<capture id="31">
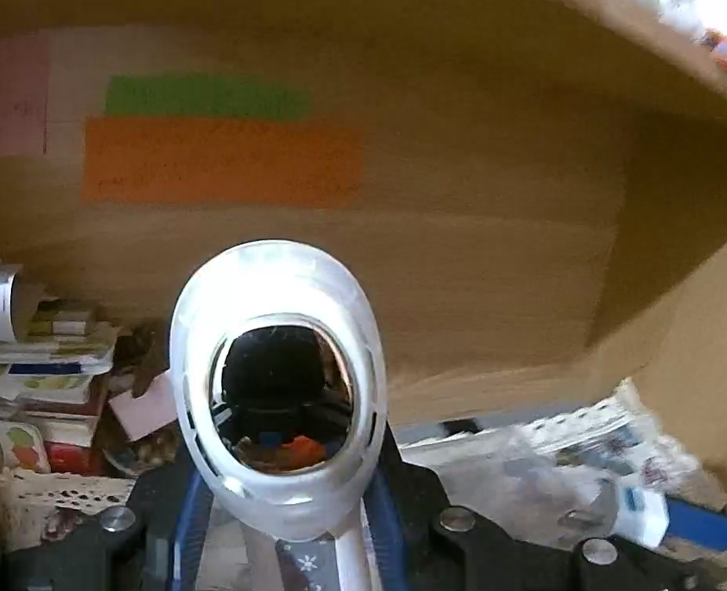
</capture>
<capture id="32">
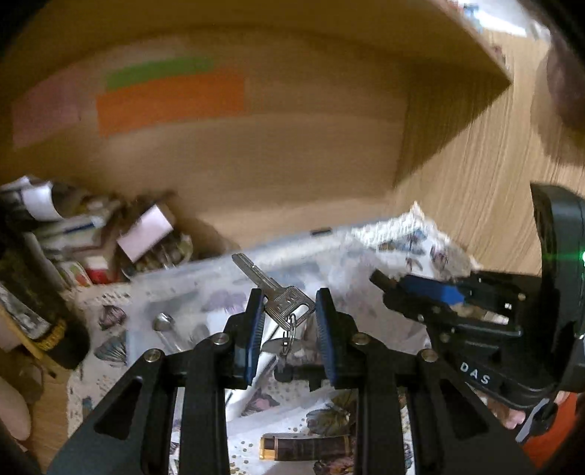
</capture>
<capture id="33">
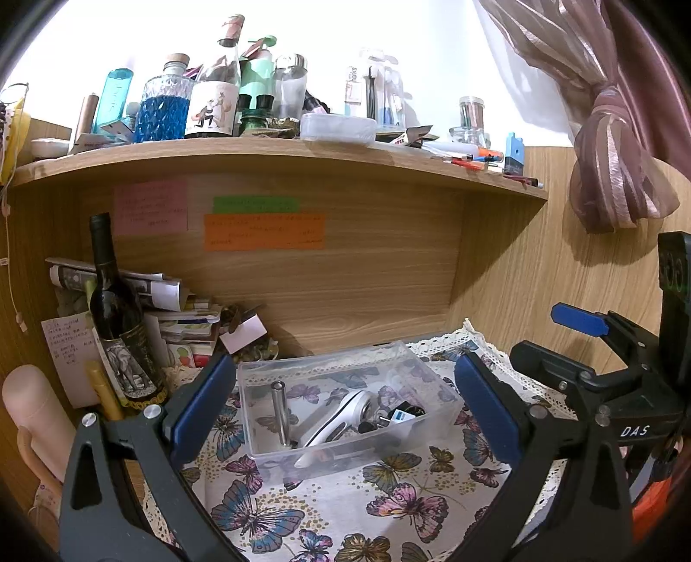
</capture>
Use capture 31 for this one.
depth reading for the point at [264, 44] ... 302 mm
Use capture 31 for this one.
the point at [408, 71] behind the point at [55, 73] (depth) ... 93 mm
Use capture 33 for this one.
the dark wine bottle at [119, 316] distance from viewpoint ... 213 mm
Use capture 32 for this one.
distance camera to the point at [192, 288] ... 269 mm
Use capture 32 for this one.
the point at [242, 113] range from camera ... 276 mm
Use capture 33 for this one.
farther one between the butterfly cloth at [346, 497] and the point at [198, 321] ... the point at [198, 321]
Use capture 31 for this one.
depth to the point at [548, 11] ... 156 mm
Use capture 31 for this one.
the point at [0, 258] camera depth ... 284 mm
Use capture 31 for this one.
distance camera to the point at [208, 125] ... 312 mm
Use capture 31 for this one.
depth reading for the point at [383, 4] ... 198 mm
